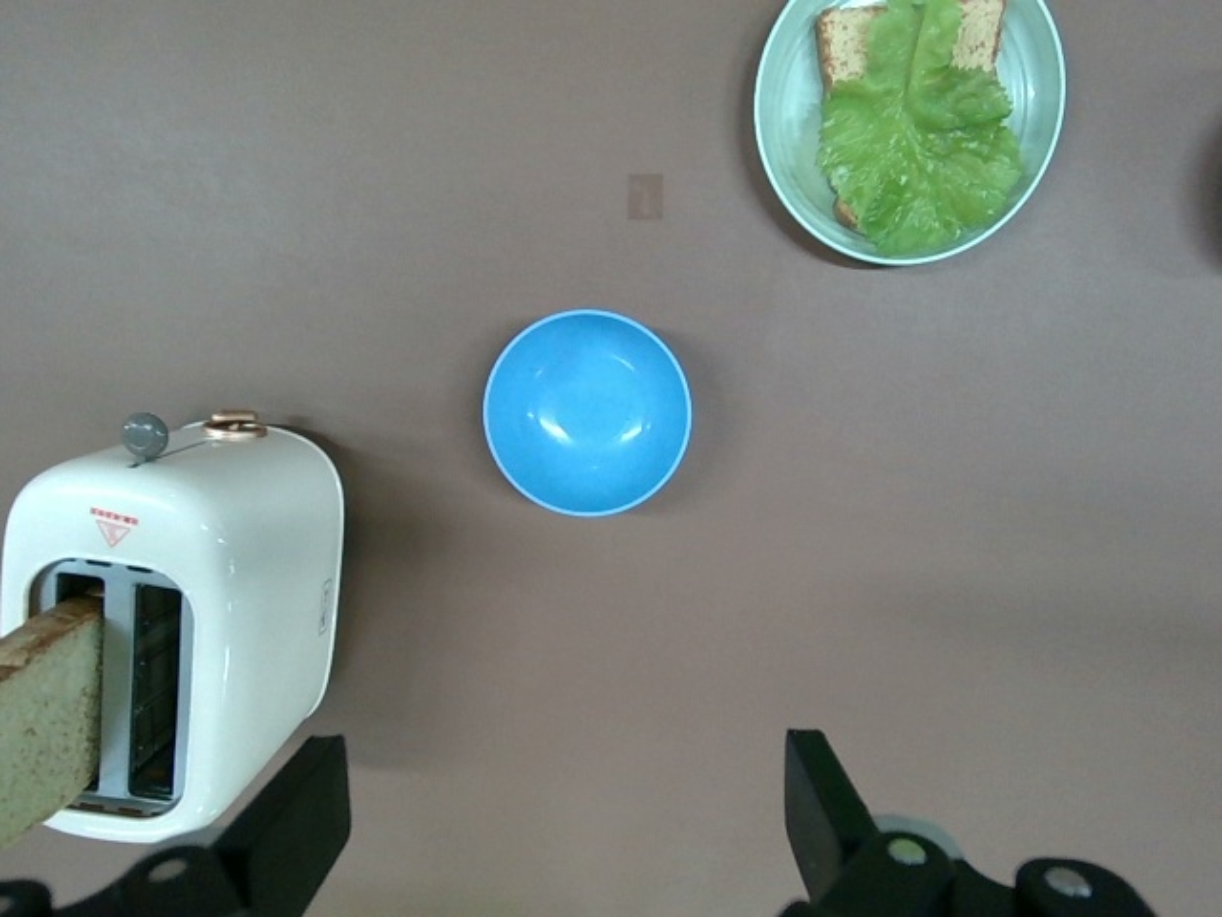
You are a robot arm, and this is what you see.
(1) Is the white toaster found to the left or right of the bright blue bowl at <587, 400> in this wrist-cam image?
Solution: left
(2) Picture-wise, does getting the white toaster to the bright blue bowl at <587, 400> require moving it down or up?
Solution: up
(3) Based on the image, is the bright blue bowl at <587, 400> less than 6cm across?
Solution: no
